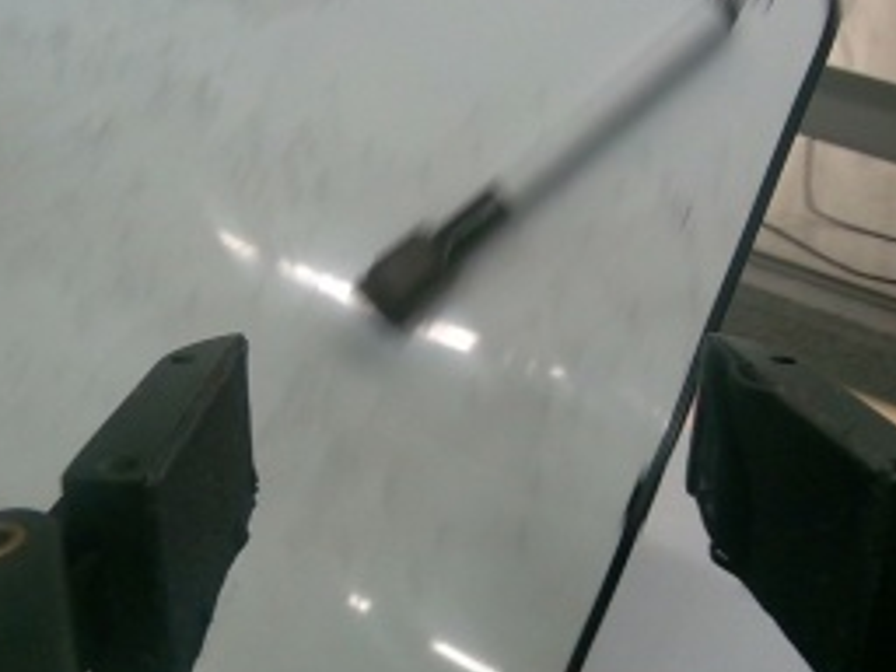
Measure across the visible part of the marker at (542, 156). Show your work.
Real span ≈ 12.1 cm
Endpoints: (376, 304), (719, 0)
Span in the image = √((719 − 376)² + (304 − 0)²) = 458 px
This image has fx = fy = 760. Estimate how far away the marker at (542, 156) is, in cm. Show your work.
Distance from the camera = focal length × real span ÷ span in the image = 760 × 12.1 ÷ 458 = 20.1 cm
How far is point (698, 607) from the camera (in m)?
0.30
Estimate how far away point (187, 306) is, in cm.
21.9
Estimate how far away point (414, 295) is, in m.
0.20
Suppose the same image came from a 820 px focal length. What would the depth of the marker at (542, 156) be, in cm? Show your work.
Distance from the camera = focal length × real span ÷ span in the image = 820 × 12.1 ÷ 458 = 21.7 cm
